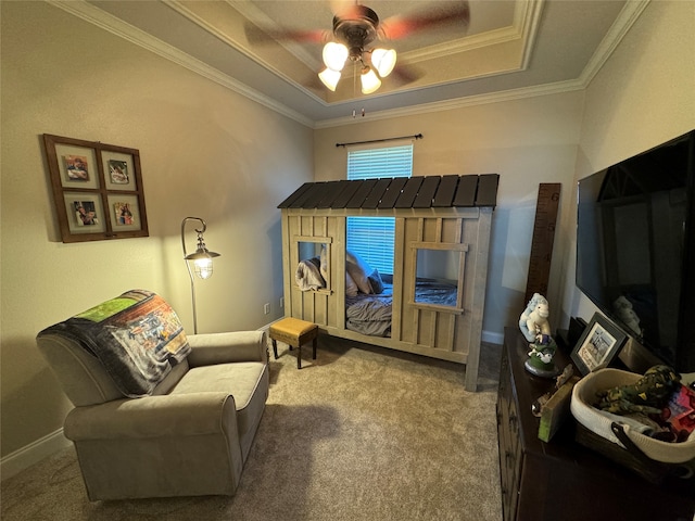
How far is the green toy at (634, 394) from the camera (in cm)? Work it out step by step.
Endpoints: (599, 409), (675, 372)
Physical size: about 26.1 cm
Size in the image = sqrt((675 - 599)^2 + (409 - 372)^2) = 85 px
Focal length: about 270 px
Depth = focal length * physical size / size in the image = 270 * 26.1 / 85 = 82.9 cm
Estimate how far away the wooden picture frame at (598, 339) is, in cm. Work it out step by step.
Endpoints: (613, 322), (581, 373)
Physical size: about 27.6 cm
Size in the image = sqrt((613 - 581)^2 + (373 - 322)^2) = 60 px
Depth = focal length * physical size / size in the image = 270 * 27.6 / 60 = 124.2 cm
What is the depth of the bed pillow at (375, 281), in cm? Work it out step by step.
Endpoints: (373, 269), (380, 294)
Physical size: about 28.1 cm
Size in the image = sqrt((380 - 373)^2 + (294 - 269)^2) = 26 px
Depth = focal length * physical size / size in the image = 270 * 28.1 / 26 = 291.8 cm
